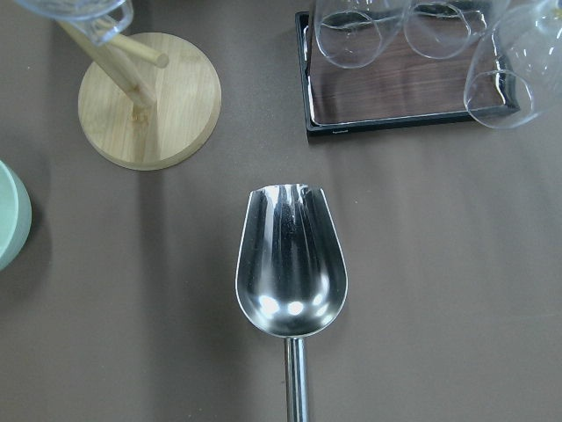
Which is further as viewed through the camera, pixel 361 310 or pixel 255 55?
pixel 255 55

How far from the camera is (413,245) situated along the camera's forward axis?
1.297 feet

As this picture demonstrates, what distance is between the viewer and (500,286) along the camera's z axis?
38.5cm

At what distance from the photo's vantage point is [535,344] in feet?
1.229

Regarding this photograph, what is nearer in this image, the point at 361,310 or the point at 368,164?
the point at 361,310

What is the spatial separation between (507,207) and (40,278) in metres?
0.468

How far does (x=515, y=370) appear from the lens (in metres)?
0.371

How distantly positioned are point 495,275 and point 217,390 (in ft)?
0.934

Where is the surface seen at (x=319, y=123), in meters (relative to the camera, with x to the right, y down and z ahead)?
(0.038, -0.087, 0.412)

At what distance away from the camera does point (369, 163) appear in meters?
0.412

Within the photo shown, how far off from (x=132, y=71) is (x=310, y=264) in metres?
0.235

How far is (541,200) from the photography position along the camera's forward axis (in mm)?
399

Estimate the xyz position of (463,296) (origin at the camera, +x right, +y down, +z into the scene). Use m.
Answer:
(0.172, 0.082, 0.385)

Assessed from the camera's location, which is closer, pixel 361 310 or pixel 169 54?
pixel 361 310

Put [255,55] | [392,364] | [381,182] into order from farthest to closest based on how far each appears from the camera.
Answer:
[255,55] > [381,182] > [392,364]

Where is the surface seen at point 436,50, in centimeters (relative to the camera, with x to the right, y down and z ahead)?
(16.1, -16.6, 42.3)

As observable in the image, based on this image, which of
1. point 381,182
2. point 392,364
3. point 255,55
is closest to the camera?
point 392,364

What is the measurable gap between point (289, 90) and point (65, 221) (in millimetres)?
267

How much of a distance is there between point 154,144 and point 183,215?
7.8 centimetres

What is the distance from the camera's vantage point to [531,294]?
1.257 ft

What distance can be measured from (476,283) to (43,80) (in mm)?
497

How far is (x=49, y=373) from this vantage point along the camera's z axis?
387mm

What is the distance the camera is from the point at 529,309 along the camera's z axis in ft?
1.248
